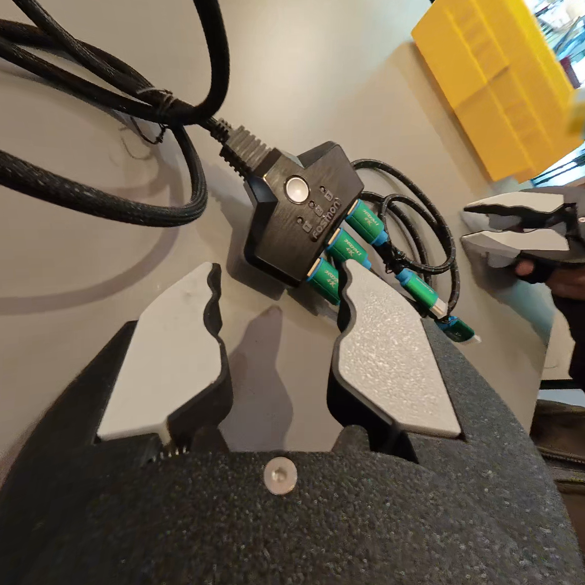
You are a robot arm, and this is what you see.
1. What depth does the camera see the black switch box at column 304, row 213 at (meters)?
0.163 m
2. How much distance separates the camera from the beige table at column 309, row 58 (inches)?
10.5 in
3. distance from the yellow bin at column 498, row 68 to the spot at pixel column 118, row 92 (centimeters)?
47.9 cm
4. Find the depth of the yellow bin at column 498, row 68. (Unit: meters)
0.382 m
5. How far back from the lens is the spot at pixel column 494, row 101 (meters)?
0.403 m
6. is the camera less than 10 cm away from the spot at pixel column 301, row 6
no
